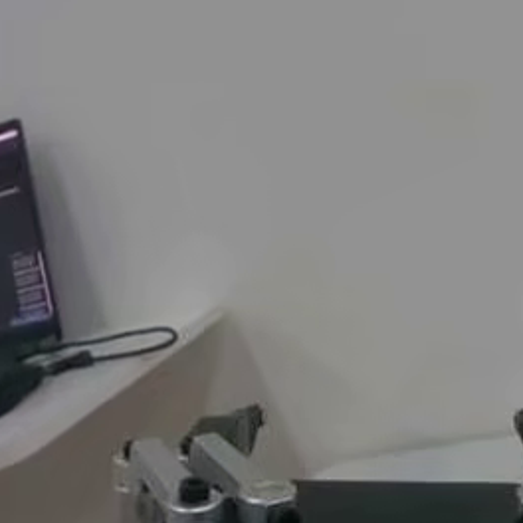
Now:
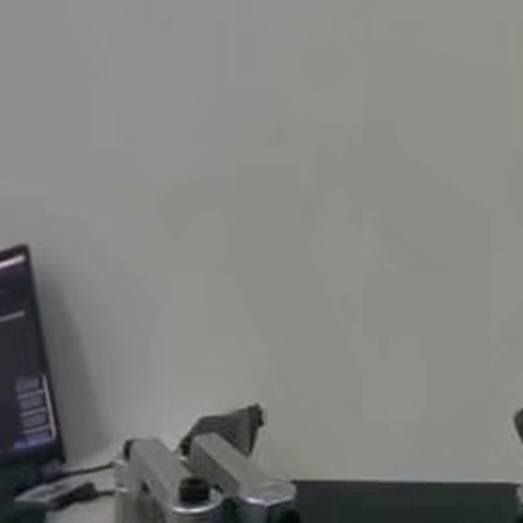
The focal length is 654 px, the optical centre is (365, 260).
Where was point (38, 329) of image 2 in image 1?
[33, 207]
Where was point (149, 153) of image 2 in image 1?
[146, 26]
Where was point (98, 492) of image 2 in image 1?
[93, 358]
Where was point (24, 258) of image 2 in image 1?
[17, 133]
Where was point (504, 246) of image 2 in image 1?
[510, 131]
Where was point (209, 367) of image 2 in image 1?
[206, 249]
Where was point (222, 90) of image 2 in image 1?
out of view
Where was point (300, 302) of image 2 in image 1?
[300, 184]
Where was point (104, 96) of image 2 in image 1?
out of view
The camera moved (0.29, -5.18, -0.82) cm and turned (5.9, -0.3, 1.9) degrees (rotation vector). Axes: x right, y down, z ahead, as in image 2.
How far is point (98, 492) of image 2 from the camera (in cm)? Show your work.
Match in image 1: (93, 358)
Lens distortion: small
With the camera's turn undone = (93, 358) rotated by (-5.9, 0.3, -1.9) degrees = (96, 437)
Disparity in y = 437 - 492 = -55 px
Pixels from centre = 437 - 260 = 177 px
Depth = (focal length × move down - pixels from centre × move ahead) / disparity = (654 × (-5.18) - 177 × (-0.82)) / (-55) = (-3387.72 - (-145.14)) / (-55) = -3242.58 / (-55) = 59.0 cm
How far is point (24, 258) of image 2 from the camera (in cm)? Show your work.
Match in image 1: (17, 133)
Lens distortion: small
With the camera's turn undone = (17, 133) rotated by (-5.9, 0.3, -1.9) degrees = (23, 213)
Disparity in y = 213 - 258 = -45 px
Pixels from centre = 213 - 260 = -47 px
Depth = (focal length × move down - pixels from centre × move ahead) / disparity = (654 × (-5.18) - (-47) × (-0.82)) / (-45) = (-3387.72 - 38.54) / (-45) = -3426.26 / (-45) = 76.1 cm
